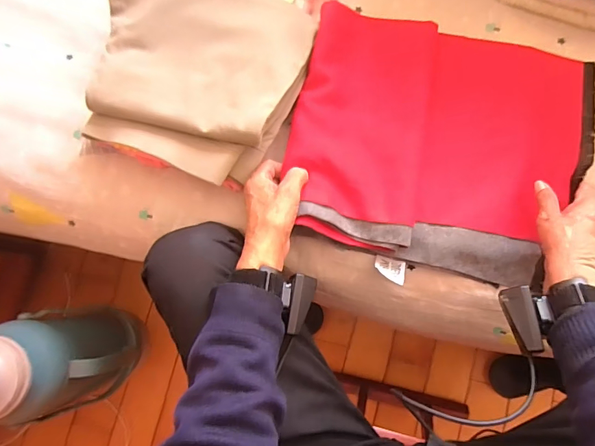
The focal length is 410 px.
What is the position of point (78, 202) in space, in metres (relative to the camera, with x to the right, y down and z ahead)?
(-0.288, -0.027, 0.570)

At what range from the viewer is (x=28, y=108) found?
58.3 cm

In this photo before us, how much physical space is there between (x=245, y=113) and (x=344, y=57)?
0.515 ft

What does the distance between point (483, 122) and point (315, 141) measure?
0.228m

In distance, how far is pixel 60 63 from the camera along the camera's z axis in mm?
601

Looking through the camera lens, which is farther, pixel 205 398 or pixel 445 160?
pixel 445 160

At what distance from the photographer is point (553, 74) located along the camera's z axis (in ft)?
1.758

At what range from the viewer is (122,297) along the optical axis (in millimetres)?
925

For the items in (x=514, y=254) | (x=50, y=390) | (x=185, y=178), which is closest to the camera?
(x=514, y=254)

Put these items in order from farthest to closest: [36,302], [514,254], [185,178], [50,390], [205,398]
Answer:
[36,302], [50,390], [185,178], [514,254], [205,398]

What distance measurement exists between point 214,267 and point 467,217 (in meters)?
0.315

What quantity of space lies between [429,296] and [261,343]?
243mm

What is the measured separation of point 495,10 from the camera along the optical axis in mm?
568

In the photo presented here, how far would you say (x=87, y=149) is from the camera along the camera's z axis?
0.572m

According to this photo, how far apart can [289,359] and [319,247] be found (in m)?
0.143

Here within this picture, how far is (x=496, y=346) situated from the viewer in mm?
520

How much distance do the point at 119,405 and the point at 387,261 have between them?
71.4 centimetres

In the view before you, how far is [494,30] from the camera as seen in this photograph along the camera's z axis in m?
0.564

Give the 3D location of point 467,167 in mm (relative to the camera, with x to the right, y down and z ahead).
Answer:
(225, -73, 516)

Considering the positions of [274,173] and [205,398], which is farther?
[274,173]

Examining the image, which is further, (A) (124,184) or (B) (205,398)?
(A) (124,184)

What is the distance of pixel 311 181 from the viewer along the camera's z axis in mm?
503

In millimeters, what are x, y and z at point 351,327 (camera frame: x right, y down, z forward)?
(122, 230, 878)
